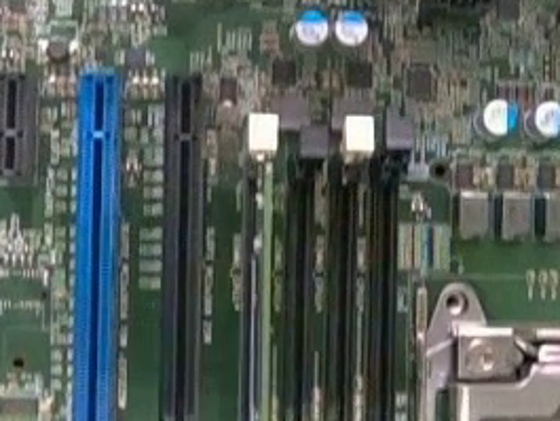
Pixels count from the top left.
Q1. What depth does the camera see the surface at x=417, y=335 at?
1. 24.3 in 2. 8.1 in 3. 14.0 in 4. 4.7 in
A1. 2. 8.1 in

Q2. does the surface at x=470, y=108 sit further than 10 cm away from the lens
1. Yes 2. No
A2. 1. Yes

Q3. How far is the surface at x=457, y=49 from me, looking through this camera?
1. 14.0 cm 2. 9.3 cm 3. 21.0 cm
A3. 3. 21.0 cm

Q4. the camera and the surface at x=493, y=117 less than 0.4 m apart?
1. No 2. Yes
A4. 2. Yes

